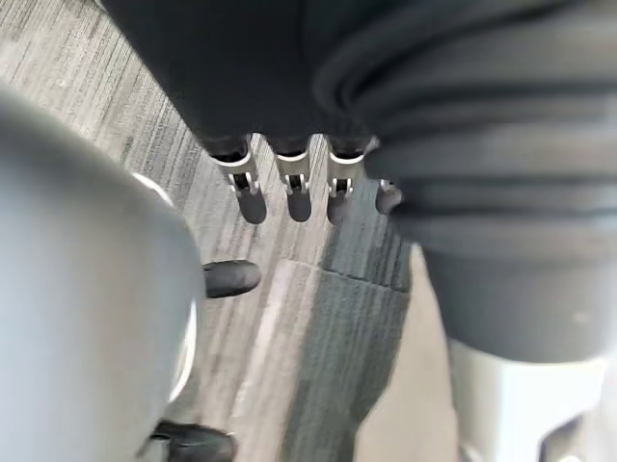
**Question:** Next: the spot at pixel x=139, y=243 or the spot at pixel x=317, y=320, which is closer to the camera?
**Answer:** The spot at pixel x=139, y=243 is closer.

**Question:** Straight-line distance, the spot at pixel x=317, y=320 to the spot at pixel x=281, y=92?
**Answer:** About 52.7 centimetres, straight-line.

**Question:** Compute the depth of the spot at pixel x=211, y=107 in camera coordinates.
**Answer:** That's 8.1 centimetres.

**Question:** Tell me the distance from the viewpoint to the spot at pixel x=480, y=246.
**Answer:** It's roughly 5.5 centimetres from the lens.

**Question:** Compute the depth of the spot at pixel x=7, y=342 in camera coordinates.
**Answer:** 11.1 centimetres, roughly.

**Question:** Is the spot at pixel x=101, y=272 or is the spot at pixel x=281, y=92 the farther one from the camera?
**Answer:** The spot at pixel x=101, y=272.

